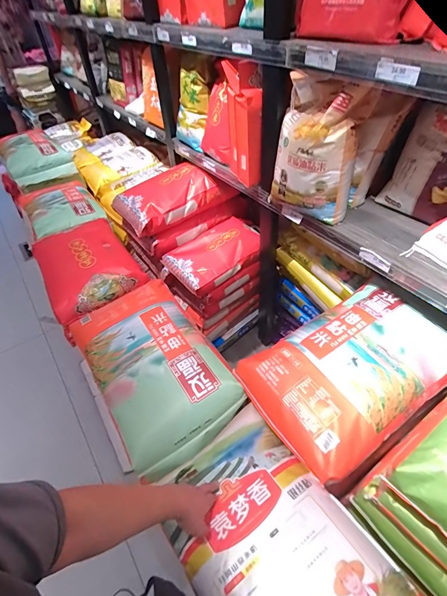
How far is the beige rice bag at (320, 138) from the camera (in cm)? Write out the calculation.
Opposite edges: (354, 83), (314, 218)
True span ≈ 41.5 cm
Span in pixels = √((354 - 314)² + (218 - 83)²) = 141 px
Focal length ≈ 330 px
Distance from the camera = focal length · true span / span in pixels = 330 · 41.5 / 141 = 97.1 cm
